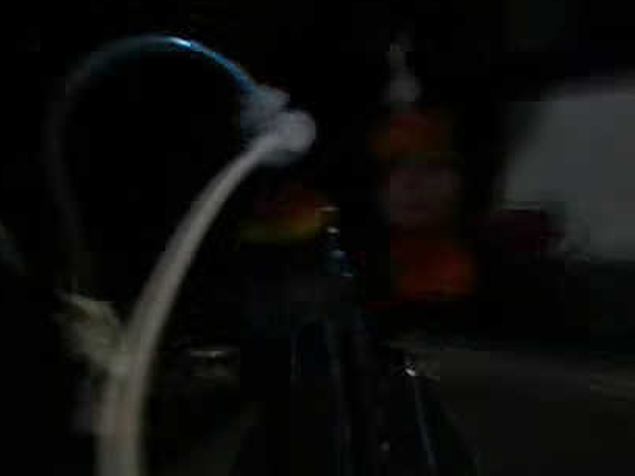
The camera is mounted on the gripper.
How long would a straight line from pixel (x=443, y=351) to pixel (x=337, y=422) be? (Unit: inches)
Around 20.4 in, point to point.
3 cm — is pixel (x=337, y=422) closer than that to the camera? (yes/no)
no
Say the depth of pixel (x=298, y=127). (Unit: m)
It's about 0.433 m away.
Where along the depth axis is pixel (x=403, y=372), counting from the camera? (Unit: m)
The camera is 0.089 m from pixel (x=403, y=372).
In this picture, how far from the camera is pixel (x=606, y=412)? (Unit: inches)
About 19.7 in.
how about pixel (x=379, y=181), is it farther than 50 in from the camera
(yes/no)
no
